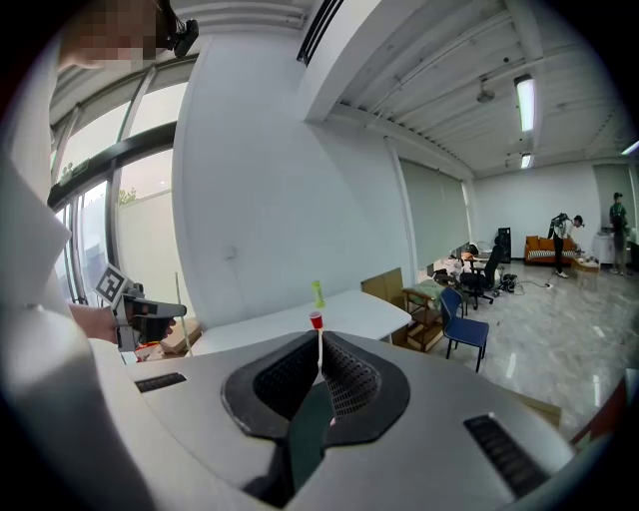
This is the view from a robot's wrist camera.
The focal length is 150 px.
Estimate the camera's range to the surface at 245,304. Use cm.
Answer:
approx. 102.6 centimetres
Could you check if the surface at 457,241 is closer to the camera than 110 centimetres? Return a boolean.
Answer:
false
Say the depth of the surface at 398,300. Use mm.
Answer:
approx. 1637 millimetres
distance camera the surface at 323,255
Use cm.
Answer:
approx. 127.9 centimetres
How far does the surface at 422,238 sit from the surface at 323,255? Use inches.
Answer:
approx. 71.7 inches
